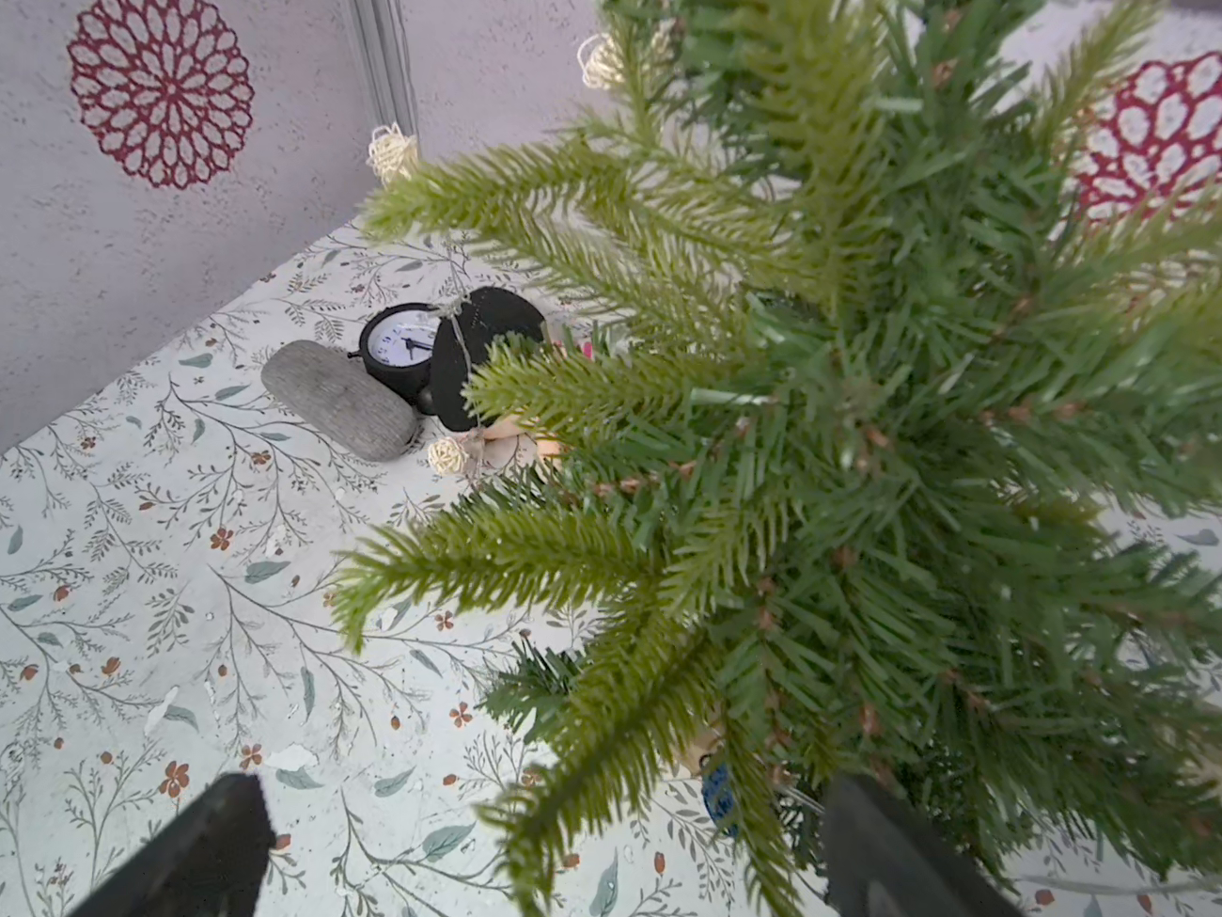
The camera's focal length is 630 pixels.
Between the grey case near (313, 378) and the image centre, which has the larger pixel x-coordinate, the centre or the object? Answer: The centre.
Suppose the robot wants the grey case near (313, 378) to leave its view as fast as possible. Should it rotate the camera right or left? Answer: Right.
